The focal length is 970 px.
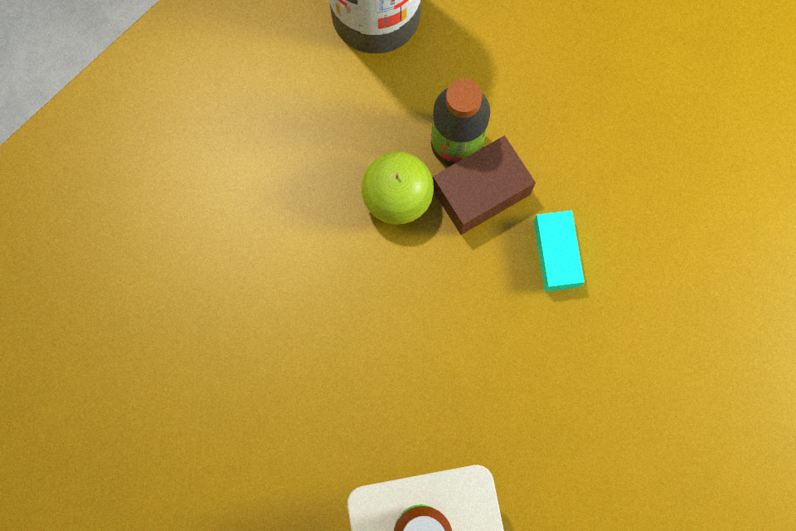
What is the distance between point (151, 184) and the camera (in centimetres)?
91.7

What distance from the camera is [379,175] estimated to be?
85.7 centimetres

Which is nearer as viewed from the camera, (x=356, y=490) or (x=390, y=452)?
(x=356, y=490)

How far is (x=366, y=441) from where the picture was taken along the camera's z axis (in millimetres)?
861

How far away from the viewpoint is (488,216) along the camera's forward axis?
0.895 m

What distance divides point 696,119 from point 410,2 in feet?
0.970

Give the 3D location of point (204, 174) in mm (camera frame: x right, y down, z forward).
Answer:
(-183, -86, 919)

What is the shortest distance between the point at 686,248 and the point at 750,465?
202 millimetres

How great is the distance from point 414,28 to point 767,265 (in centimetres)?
40.1

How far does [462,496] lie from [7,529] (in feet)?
1.313

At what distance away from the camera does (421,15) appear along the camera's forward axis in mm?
955

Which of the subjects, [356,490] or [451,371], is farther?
[451,371]

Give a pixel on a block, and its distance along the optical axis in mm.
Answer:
[482,185], 876 mm

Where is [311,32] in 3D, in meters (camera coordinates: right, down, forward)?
(-0.085, -0.228, 0.951)

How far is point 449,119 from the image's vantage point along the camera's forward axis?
83.2 cm

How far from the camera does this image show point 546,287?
2.898 ft

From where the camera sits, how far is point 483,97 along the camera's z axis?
843 mm

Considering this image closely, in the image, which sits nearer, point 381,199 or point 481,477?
point 481,477
